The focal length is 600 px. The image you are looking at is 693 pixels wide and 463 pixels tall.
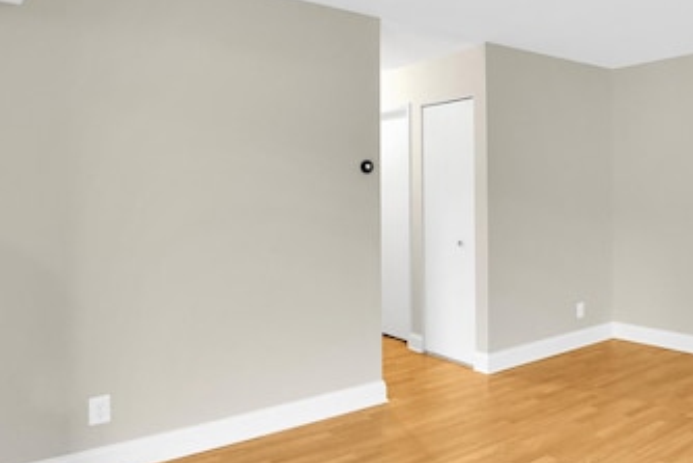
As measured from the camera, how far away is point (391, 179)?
5318 mm

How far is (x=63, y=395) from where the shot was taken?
9.32ft

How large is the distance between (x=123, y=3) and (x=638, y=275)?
4.28 metres

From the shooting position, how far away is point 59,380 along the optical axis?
2831mm

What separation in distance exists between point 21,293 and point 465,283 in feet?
9.31

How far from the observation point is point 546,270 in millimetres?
4549

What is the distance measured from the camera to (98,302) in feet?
9.50

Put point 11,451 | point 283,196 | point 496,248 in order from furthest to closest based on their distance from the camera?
point 496,248, point 283,196, point 11,451

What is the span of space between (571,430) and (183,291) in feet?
7.07

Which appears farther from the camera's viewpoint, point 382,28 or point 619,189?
point 619,189

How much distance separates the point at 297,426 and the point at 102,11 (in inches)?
91.8

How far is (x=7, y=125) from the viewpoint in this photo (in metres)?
2.70

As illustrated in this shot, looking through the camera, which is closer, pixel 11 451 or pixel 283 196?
pixel 11 451

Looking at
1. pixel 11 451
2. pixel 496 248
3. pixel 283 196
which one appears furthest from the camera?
pixel 496 248

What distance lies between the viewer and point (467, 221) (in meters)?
4.41

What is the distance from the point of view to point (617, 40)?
4.07 m

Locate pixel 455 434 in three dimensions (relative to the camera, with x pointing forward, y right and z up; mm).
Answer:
(3204, 598, -1082)

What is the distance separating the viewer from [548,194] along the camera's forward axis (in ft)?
14.9

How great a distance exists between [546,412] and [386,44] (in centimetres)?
270

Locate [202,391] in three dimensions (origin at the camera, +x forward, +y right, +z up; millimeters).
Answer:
(3144, -701, -792)

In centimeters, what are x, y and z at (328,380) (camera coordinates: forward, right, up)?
(354, -8, -86)

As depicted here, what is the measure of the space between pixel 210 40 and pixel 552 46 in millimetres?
2563

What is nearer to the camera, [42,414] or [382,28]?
[42,414]
